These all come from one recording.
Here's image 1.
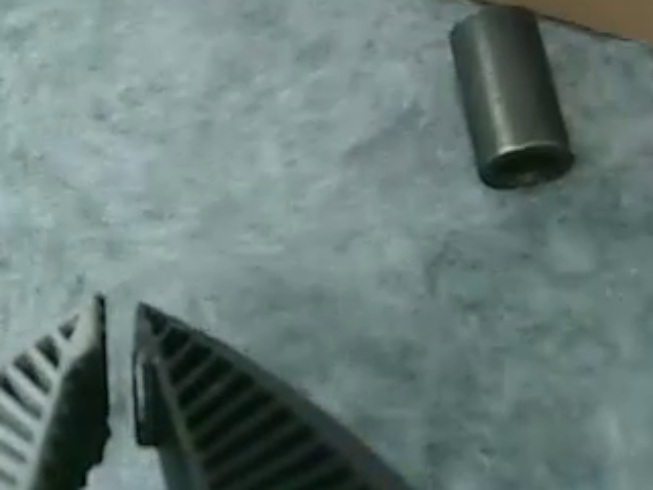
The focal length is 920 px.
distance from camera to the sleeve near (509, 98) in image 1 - 18.6 cm
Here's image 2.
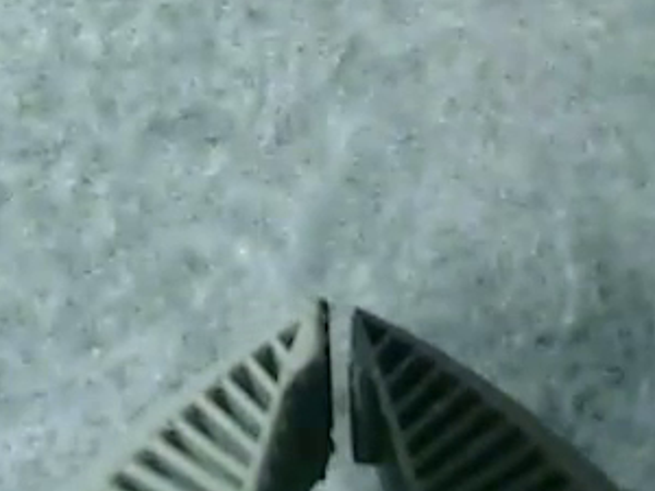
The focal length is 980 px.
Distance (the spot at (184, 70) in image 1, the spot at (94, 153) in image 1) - 2.7 cm
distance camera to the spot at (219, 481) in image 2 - 9.9 cm
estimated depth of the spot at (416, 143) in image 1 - 19.3 cm
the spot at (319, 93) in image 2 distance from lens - 16.2 cm
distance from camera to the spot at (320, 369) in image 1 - 17.7 cm
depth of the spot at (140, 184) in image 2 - 16.5 cm
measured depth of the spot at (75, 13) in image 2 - 17.3 cm
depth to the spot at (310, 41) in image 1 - 20.0 cm
